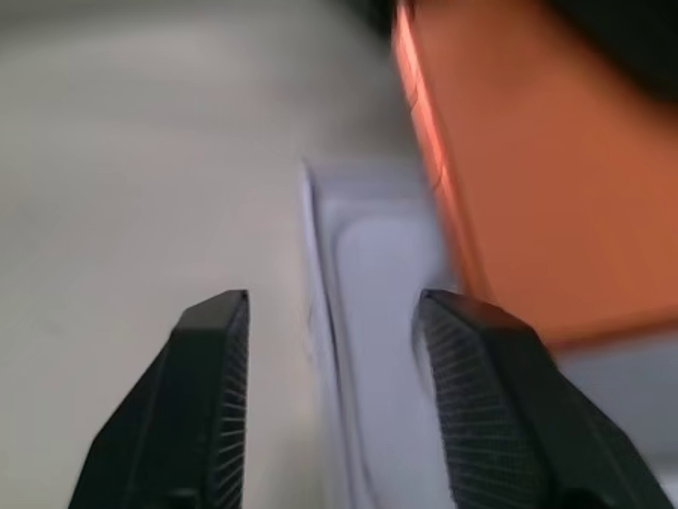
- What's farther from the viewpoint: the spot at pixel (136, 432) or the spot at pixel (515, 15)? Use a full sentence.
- Of the spot at pixel (136, 432) and the spot at pixel (515, 15), the camera is farther from the spot at pixel (515, 15).
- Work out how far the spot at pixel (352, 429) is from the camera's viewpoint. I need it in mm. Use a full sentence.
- The camera sees the spot at pixel (352, 429) at a depth of 127 mm.
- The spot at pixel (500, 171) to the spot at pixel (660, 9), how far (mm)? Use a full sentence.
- A string stretched from the spot at pixel (500, 171) to the spot at pixel (660, 9) would measure 37 mm.
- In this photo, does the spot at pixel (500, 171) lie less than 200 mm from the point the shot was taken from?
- Yes.
